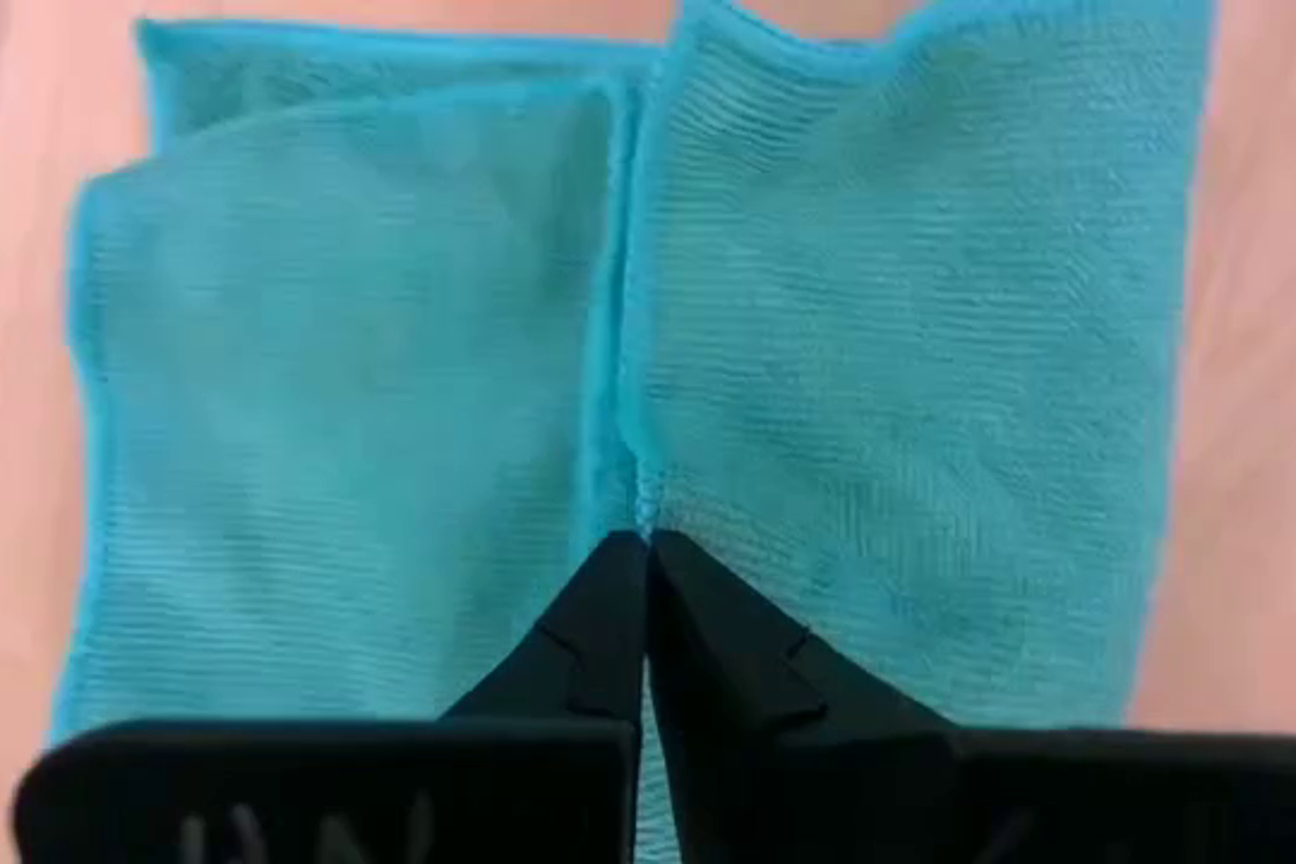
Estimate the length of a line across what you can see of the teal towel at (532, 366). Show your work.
True size ≈ 19.5 cm
Opposite edges: (80, 373), (1172, 358)
Apparent size = √((1172 − 80)² + (373 − 358)²) = 1092 px
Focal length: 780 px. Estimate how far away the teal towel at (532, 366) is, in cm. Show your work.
Distance = focal length × true size / apparent size = 780 × 19.5 / 1092 = 13.9 cm
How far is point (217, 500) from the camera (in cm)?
15.0
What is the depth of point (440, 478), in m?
0.147
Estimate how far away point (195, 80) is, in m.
0.151
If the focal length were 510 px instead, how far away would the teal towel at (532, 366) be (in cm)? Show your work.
Distance = focal length × true size / apparent size = 510 × 19.5 / 1092 = 9.1 cm
